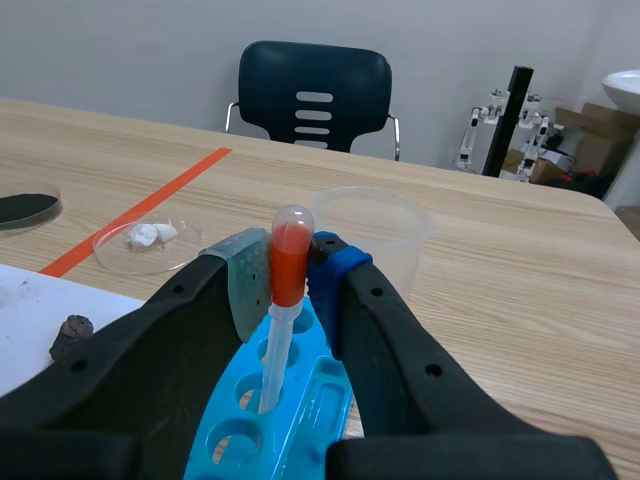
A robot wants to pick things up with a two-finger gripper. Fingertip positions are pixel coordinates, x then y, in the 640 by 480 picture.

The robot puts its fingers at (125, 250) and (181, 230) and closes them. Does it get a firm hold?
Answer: Yes

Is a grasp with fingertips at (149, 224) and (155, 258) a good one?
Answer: Yes

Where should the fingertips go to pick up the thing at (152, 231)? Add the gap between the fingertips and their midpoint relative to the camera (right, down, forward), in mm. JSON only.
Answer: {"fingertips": [[122, 243], [182, 232]], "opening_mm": 53, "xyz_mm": [-159, 0, 359]}

